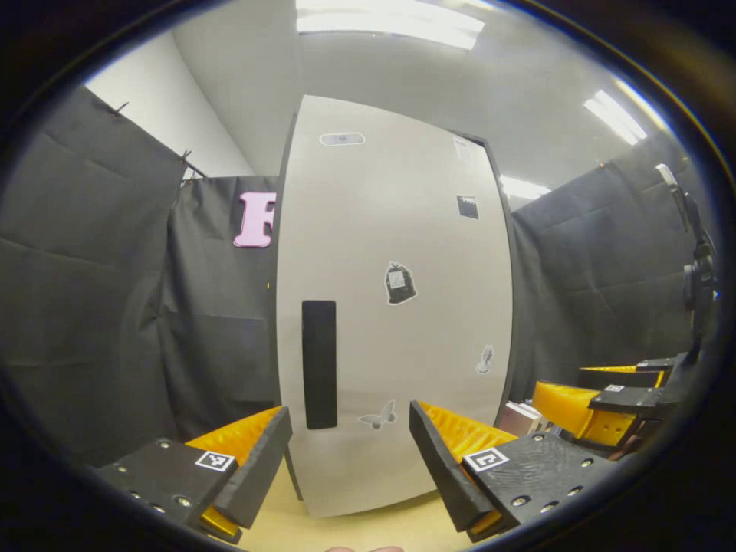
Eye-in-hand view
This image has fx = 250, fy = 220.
(1) The spot at pixel (x=467, y=250) or the spot at pixel (x=241, y=202): which one is farther away from the camera?
Solution: The spot at pixel (x=241, y=202)
(2) Find the real distance, not the image one, between the spot at pixel (x=241, y=202) and the spot at pixel (x=562, y=284).
Solution: 178.9 cm
(3) I want to know how far the spot at pixel (x=416, y=202) is from the camera.
Solution: 35.6 cm
(4) How far back from the lens is the spot at pixel (x=157, y=369)?
Solution: 64.2 cm
(5) please estimate depth for the spot at pixel (x=177, y=130)
Solution: 102.2 cm
(6) need distance the spot at pixel (x=157, y=369) to the spot at pixel (x=416, y=202)
Solution: 110.7 cm
(7) Tell me the distance from the viewpoint to the spot at pixel (x=264, y=286).
Solution: 97.0 cm
(8) Give me the range from the camera to the spot at pixel (x=562, y=284).
Solution: 108.5 cm
